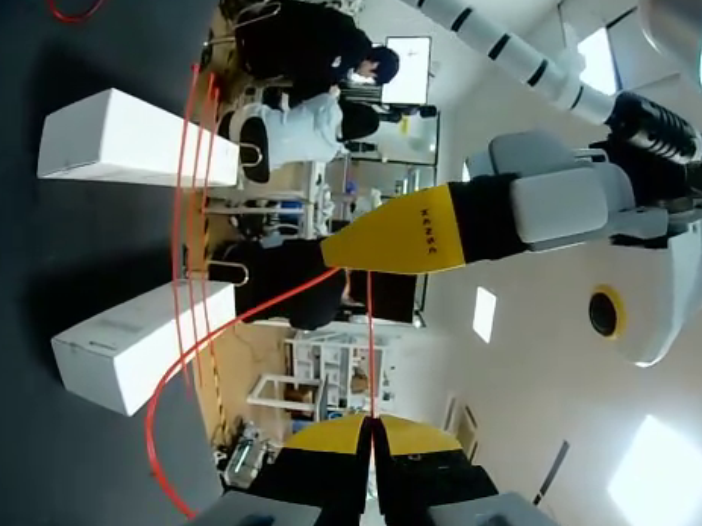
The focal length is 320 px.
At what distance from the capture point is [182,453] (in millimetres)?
452

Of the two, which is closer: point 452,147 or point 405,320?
point 405,320

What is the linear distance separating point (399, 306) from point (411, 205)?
7.499 ft

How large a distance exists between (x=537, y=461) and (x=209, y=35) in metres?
3.94

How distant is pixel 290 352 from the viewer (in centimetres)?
470.0

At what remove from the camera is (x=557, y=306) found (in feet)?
7.08

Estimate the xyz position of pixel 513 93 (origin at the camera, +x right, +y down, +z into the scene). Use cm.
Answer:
(186.4, -204.1, 303.8)

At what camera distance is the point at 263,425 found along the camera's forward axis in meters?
3.36

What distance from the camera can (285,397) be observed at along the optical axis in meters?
4.29

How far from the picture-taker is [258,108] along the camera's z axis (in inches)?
49.64

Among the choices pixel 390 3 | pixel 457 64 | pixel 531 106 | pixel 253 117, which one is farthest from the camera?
pixel 457 64

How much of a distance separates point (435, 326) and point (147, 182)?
5387 millimetres

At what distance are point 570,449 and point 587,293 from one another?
114.7 cm

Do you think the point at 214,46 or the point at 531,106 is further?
the point at 531,106

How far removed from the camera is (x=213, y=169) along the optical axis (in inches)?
14.68

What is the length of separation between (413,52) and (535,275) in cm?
218.8

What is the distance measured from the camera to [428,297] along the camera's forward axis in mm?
6017

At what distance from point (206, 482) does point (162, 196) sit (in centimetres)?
58.1

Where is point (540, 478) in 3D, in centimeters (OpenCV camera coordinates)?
(151.3, 174.4, 181.5)

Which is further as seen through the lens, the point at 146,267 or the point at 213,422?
the point at 213,422

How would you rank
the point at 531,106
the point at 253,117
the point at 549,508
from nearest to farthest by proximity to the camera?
1. the point at 253,117
2. the point at 549,508
3. the point at 531,106

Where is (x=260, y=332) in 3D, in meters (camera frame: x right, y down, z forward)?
(-1.010, 0.757, 3.372)

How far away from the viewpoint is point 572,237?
8.1 centimetres
